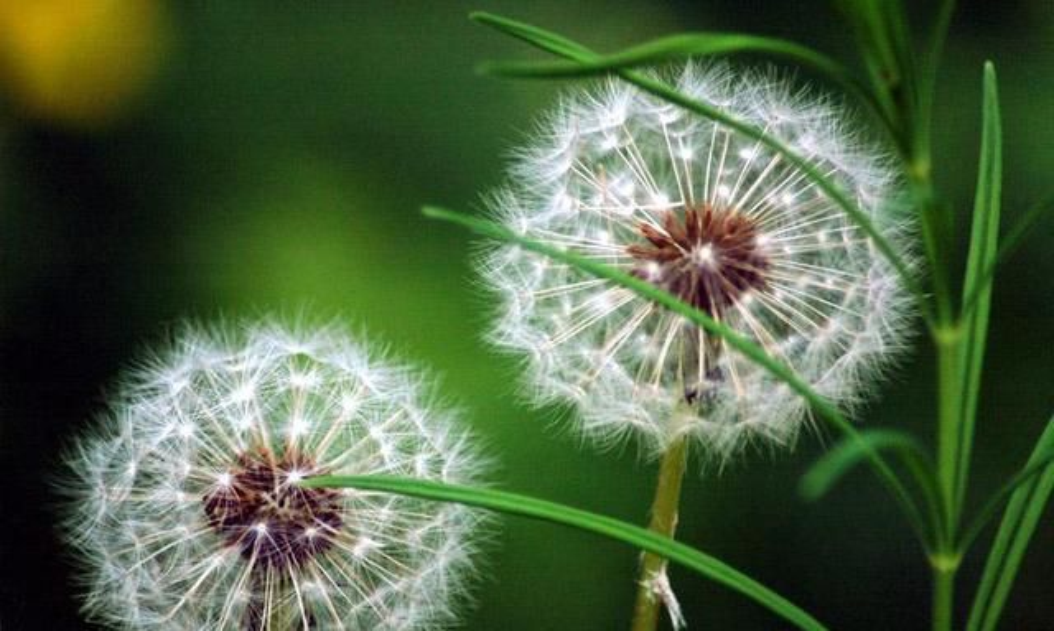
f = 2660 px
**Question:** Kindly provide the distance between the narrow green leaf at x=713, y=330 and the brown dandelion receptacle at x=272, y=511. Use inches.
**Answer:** 3.2 inches

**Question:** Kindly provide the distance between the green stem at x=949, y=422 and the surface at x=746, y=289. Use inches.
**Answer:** 2.9 inches

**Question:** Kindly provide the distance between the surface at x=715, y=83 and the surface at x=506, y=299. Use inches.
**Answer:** 1.6 inches

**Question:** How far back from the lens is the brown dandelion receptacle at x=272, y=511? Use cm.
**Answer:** 30.6 centimetres

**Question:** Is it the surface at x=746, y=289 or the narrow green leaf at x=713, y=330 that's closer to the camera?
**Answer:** the narrow green leaf at x=713, y=330

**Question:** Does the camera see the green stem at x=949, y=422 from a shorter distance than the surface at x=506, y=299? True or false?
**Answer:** true

